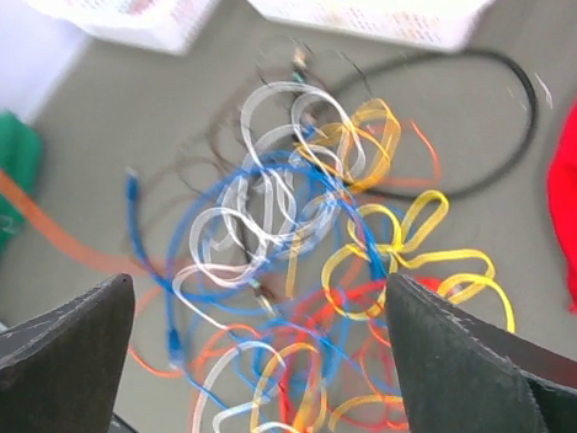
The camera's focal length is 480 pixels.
- How much distance separates the camera from pixel (447, 224)? Use inches.
= 18.7
- What is the depth value of pixel (218, 53)? Use inches.
= 26.2
- Can you tell how far pixel (447, 74) is from the camera? Use inches.
= 21.4
- Depth estimate for pixel (417, 48), please. Use inches.
= 22.3
- Report the depth value at pixel (480, 185). Use inches.
= 18.8
- Depth of pixel (384, 363) minus depth of pixel (21, 418)? Use inches.
= 14.1
- Tell me the distance between pixel (447, 224) and pixel (417, 48). Use inches.
= 8.8
- For the log: distance between pixel (480, 185) and pixel (447, 74)? Use inches.
= 5.7
